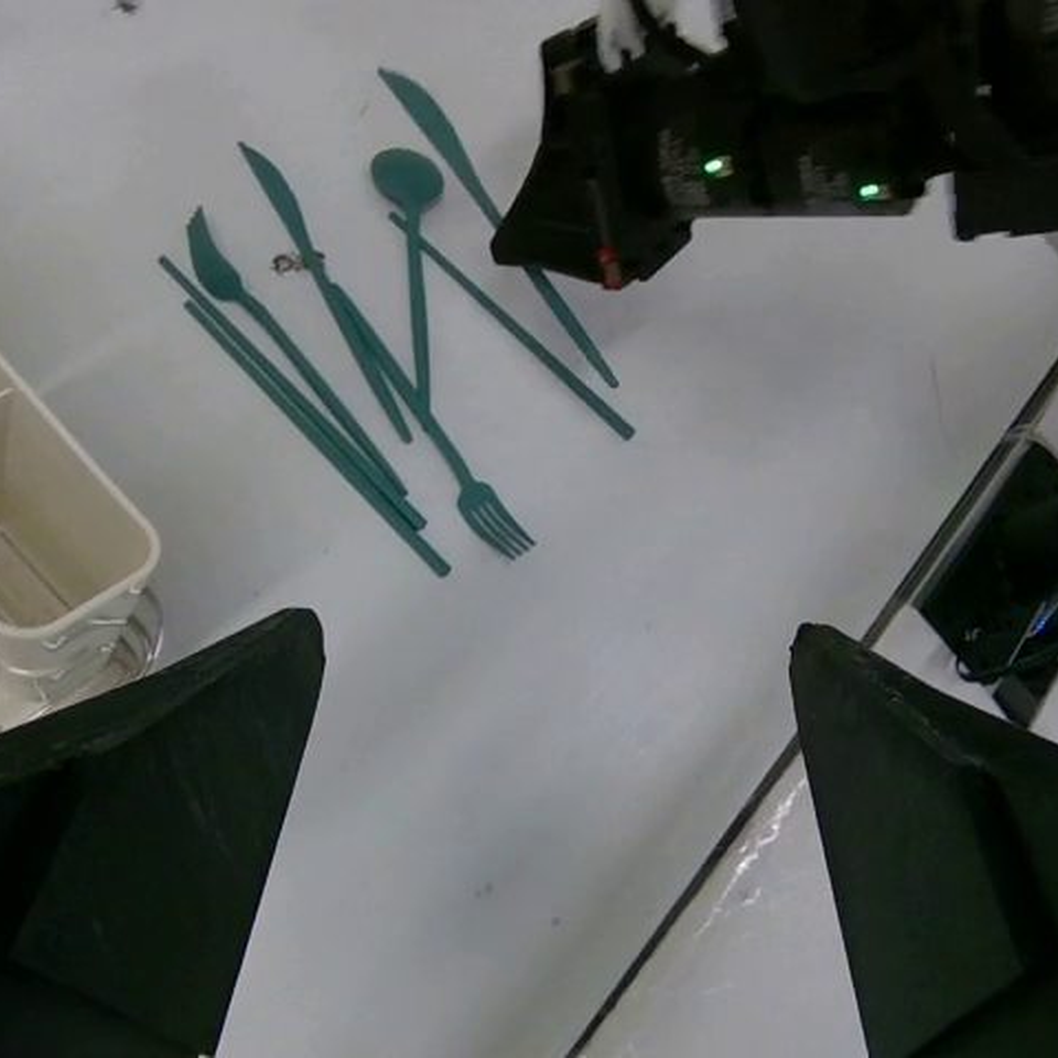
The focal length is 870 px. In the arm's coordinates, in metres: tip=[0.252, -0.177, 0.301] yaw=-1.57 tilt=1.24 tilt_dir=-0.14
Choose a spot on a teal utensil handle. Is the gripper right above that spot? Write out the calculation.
Teal utensil handle: pixel (318, 439)
Going straight down, the gripper lands at: (332, 757)
Gap right in the picture ≈ -0.023 m
Gap up in the picture ≈ 0.155 m
Picture right, in the arm's axes = (cos(yaw), sin(yaw)) = (cos(-1.57), sin(-1.57)) = (0.001, -1.000)
Picture up, in the arm's axes = (-sin(yaw), cos(yaw)) = (1.000, 0.001)
Move = gap right · picture right + gap up · picture up = -0.023 · (0.001, -1.000) + 0.155 · (1.000, 0.001) = (0.155, 0.023) m
New position = tip + move = (0.252, -0.177) + (0.155, 0.023) = (0.407, -0.154) m
Distance to move = √(0.155² + 0.023²) = 0.157 m
Lined up (within 0.02 m)? 0.157 ≥ 0.02, so no
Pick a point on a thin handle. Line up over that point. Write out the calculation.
Thin handle: pixel (250, 303)
Going straight down, the gripper lands at: (332, 757)
Gap right in the picture ≈ -0.065 m
Gap up in the picture ≈ 0.221 m
Picture right, in the arm's axes = (cos(yaw), sin(yaw)) = (cos(-1.57), sin(-1.57)) = (0.001, -1.000)
Picture up, in the arm's axes = (-sin(yaw), cos(yaw)) = (1.000, 0.001)
Move = gap right · picture right + gap up · picture up = -0.065 · (0.001, -1.000) + 0.221 · (1.000, 0.001) = (0.221, 0.065) m
New position = tip + move = (0.252, -0.177) + (0.221, 0.065) = (0.473, -0.112) m
Distance to move = √(0.221² + 0.065²) = 0.230 m
Lined up before moving (within 0.02 m)? 0.230 ≥ 0.02, so no
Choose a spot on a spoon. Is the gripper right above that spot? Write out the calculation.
Spoon: pixel (406, 177)
Going straight down, the gripper lands at: (332, 757)
Gap right in the picture ≈ 0.006 m
Gap up in the picture ≈ 0.325 m
Picture right, in the arm's axes = (cos(yaw), sin(yaw)) = (cos(-1.57), sin(-1.57)) = (0.001, -1.000)
Picture up, in the arm's axes = (-sin(yaw), cos(yaw)) = (1.000, 0.001)
Move = gap right · picture right + gap up · picture up = 0.006 · (0.001, -1.000) + 0.325 · (1.000, 0.001) = (0.325, -0.006) m
New position = tip + move = (0.252, -0.177) + (0.325, -0.006) = (0.577, -0.183) m
Distance to move = √(0.325² + (-0.006)²) = 0.325 m
Lined up (within 0.02 m)? 0.325 ≥ 0.02, so no
